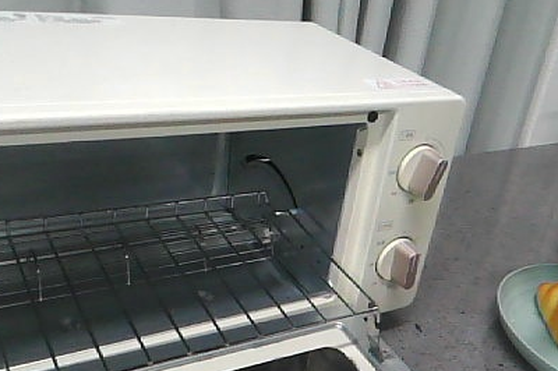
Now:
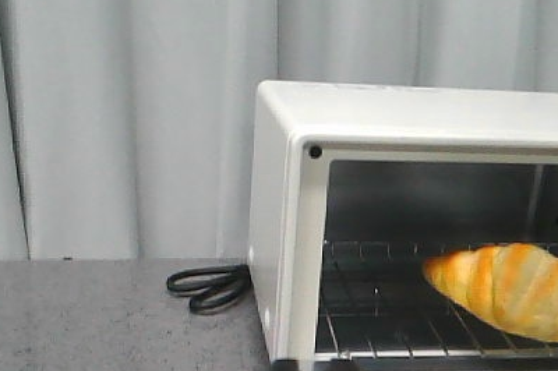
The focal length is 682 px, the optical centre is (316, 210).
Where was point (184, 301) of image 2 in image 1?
out of view
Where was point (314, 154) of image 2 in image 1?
out of view
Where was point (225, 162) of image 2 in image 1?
out of view
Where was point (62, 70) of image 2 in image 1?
out of view
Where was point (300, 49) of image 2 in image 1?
out of view
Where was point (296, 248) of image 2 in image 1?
out of view
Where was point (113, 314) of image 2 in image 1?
out of view
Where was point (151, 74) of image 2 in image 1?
out of view
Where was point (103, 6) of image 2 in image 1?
out of view
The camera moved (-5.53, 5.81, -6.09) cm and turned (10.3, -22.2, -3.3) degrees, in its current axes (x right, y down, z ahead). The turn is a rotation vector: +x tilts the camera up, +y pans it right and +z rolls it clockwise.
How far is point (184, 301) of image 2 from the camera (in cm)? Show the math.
Match in image 1: out of view, so can't triangulate
Depth ≈ 62.5 cm
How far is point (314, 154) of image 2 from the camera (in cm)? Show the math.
Match in image 1: out of view, so can't triangulate
Depth ≈ 41.0 cm
